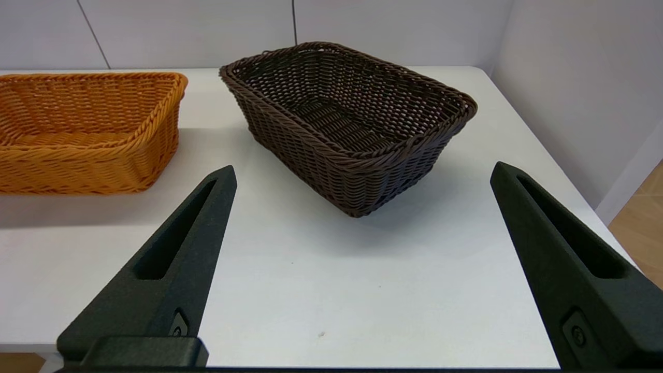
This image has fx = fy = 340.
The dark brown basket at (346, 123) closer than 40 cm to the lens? no
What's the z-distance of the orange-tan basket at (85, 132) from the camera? 52.1 cm
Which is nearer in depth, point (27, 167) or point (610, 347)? point (610, 347)
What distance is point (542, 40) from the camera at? 52.4 cm
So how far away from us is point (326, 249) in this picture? 34.3 cm
